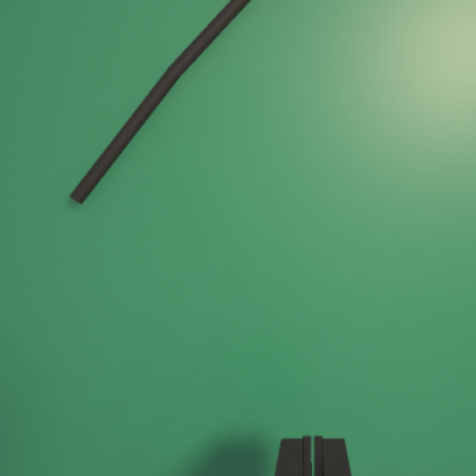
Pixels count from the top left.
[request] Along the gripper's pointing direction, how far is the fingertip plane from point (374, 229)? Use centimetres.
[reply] 5.7cm
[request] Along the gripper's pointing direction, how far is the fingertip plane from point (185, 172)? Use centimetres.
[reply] 5.6cm
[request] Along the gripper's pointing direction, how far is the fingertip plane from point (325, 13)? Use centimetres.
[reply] 8.1cm
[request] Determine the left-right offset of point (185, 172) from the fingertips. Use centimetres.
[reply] Left 4.1cm
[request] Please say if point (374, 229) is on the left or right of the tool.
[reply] Right
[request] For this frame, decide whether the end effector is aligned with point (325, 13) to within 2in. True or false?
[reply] False
